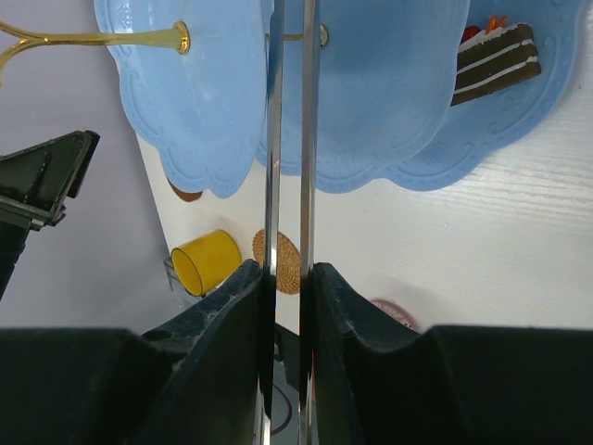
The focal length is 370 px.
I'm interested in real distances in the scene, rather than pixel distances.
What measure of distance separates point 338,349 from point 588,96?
0.264 meters

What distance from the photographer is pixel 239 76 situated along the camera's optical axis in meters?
0.149

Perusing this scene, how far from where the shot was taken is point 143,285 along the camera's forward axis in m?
0.844

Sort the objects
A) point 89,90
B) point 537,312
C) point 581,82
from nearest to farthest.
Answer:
point 581,82 < point 537,312 < point 89,90

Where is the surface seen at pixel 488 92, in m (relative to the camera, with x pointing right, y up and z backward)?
(0.135, 0.088, -0.249)

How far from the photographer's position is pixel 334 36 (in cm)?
22.5

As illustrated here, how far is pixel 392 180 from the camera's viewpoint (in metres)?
0.336

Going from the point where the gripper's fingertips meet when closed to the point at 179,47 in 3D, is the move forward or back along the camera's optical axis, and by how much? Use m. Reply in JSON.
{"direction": "forward", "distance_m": 0.034}

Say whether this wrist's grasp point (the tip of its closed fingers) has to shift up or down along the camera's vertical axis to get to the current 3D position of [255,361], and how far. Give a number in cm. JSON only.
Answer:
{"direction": "down", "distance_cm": 2.5}

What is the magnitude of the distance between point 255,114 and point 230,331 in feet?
0.313

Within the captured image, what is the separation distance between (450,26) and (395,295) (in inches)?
11.96

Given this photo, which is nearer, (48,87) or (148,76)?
(148,76)

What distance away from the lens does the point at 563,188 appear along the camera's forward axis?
0.261 metres

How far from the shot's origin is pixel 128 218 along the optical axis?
0.780 metres

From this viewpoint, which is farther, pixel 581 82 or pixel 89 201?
pixel 89 201

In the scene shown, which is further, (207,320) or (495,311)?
(495,311)

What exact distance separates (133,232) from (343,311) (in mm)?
796

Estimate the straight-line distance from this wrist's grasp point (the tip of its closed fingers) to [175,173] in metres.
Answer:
0.104

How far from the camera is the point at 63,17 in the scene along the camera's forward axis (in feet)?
2.010

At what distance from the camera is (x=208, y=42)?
164 mm

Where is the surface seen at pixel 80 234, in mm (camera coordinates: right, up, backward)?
(-423, -28, -713)

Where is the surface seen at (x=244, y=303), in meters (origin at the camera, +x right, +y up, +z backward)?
(-0.013, -0.021, -0.093)

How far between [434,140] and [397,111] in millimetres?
113

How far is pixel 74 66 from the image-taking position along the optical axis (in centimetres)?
64.1

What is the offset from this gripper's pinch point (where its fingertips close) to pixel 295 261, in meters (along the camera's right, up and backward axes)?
(0.004, -0.040, -0.360)

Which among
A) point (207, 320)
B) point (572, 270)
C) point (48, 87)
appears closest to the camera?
point (207, 320)

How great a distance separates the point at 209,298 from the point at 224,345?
0.029 m
